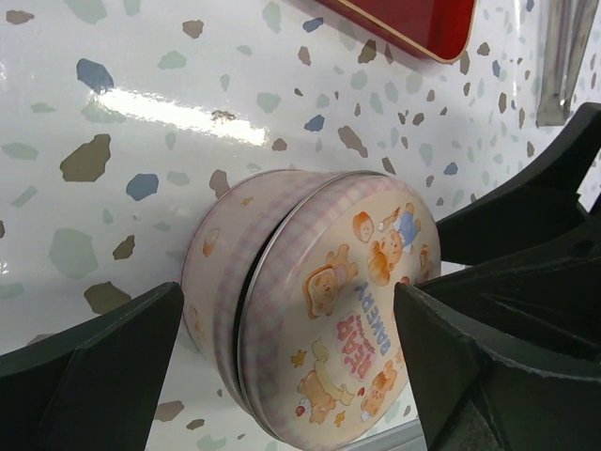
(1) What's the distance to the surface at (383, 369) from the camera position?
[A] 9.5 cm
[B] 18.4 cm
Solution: B
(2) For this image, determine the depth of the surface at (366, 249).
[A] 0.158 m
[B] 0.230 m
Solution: A
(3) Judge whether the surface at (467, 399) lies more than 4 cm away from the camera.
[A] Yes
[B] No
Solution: A
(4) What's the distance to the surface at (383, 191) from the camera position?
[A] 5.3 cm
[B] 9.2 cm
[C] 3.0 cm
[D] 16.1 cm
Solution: D
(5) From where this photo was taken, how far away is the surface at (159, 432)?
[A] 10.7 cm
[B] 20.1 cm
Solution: B
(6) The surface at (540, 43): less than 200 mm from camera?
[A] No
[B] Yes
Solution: A
